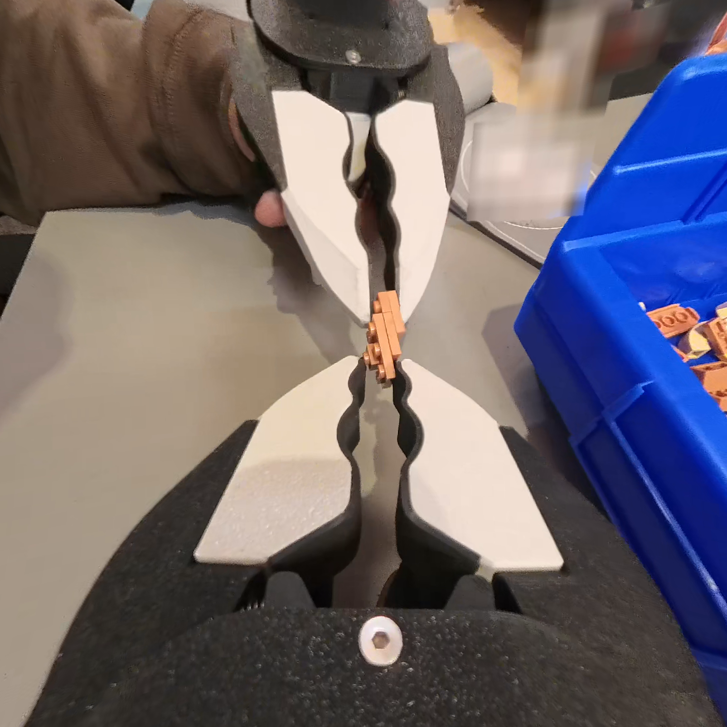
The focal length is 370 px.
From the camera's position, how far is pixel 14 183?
0.923 ft

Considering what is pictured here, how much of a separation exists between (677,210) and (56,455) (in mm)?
291

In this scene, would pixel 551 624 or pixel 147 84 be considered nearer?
pixel 551 624

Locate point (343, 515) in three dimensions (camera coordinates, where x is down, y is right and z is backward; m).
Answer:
(0.030, -0.004, -0.070)

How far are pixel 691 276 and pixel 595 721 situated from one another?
19.8 cm

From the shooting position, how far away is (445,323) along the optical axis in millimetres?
219

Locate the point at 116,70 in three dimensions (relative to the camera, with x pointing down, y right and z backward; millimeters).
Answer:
(-176, -148, -242)

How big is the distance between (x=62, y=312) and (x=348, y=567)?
226 mm

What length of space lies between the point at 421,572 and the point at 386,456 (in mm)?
104

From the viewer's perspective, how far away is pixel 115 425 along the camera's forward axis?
190 millimetres

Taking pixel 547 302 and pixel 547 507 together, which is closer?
pixel 547 507

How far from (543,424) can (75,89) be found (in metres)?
0.340

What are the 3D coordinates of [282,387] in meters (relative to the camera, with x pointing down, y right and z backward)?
(0.014, -0.043, -0.199)

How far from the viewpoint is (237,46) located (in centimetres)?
14.7

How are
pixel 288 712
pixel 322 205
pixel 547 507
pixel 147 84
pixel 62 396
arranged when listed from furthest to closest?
pixel 147 84, pixel 62 396, pixel 322 205, pixel 547 507, pixel 288 712

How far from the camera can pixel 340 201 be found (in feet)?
0.452

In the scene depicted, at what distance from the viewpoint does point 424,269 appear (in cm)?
14.1

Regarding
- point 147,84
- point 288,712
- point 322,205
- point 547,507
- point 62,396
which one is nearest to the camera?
point 288,712

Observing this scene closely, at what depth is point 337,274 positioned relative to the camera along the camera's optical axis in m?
0.135

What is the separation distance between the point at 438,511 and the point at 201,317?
201 millimetres

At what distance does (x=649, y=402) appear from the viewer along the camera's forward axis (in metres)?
0.109

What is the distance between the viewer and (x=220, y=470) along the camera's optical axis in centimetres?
8.0

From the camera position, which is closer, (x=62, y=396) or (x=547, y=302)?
(x=547, y=302)
